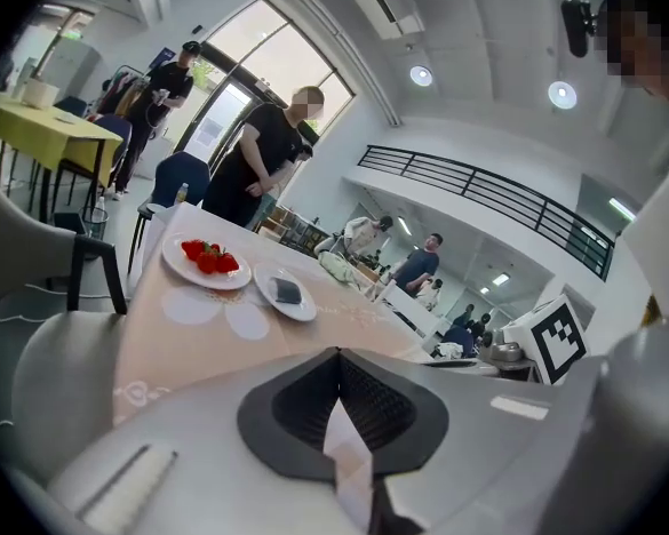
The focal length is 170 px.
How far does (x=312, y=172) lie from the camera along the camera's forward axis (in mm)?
4116

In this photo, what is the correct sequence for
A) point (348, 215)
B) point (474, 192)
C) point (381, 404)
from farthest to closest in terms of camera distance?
point (348, 215) > point (474, 192) > point (381, 404)

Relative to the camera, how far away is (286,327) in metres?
0.25

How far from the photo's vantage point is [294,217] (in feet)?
11.78

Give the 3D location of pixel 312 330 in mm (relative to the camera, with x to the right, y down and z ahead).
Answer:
(-37, 107, 280)

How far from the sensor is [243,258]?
0.32 metres

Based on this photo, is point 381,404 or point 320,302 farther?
point 320,302

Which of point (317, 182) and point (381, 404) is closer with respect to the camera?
point (381, 404)

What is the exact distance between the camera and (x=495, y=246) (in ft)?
8.63

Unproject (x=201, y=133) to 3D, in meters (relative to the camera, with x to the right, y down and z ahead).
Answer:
(-2.545, -2.547, 2.289)

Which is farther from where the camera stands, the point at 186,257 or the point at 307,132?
the point at 307,132

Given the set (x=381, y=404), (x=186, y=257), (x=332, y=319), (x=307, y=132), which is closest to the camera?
(x=381, y=404)

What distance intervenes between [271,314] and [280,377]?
0.649ft

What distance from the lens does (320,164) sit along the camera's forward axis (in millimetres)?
4110

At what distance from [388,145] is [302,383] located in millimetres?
5654

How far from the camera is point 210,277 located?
21.9 centimetres

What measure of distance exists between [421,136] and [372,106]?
172.9 centimetres

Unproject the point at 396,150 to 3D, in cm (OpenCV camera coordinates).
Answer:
(166.2, -318.7, 396.8)

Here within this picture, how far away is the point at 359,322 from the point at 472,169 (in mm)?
4196

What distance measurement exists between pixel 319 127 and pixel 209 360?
5.19 metres

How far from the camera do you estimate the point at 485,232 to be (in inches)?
95.15

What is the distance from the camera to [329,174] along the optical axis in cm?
438.5

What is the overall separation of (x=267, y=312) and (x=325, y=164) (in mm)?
4830
